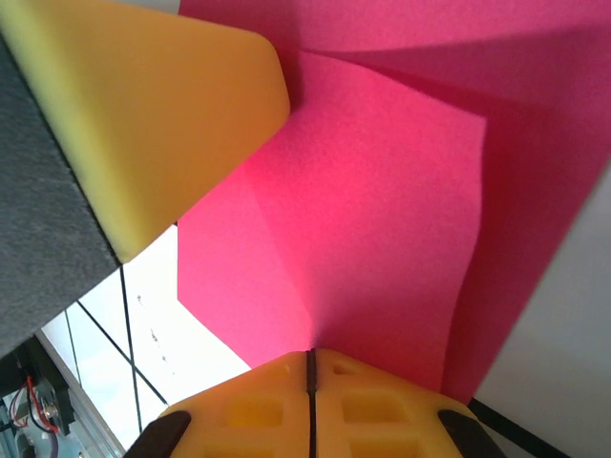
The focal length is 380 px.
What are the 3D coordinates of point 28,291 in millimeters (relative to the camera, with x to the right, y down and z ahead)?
(-37, 8, 50)

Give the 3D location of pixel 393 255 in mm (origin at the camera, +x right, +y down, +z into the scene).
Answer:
(17, 4, 71)

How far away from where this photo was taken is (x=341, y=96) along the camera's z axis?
0.227ft

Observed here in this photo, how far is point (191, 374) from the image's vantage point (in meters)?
0.147

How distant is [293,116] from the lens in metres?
0.077

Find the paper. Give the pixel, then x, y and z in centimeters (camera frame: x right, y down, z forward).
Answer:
[382, 239], at (1.5, 0.1, 7.2)

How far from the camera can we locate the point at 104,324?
8.13 inches

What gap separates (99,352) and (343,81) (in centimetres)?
23.1

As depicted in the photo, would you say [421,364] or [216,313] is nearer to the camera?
[421,364]

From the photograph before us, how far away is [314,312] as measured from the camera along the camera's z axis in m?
0.090

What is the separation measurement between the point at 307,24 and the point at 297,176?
0.096ft

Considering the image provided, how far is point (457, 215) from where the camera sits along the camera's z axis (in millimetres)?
61

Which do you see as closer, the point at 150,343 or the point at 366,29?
the point at 366,29

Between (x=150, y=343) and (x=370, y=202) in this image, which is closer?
(x=370, y=202)

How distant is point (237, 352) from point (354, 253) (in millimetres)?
62

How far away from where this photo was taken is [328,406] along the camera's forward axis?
64 mm

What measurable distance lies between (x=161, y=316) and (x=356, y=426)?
0.114 meters

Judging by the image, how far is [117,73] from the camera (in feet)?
0.149
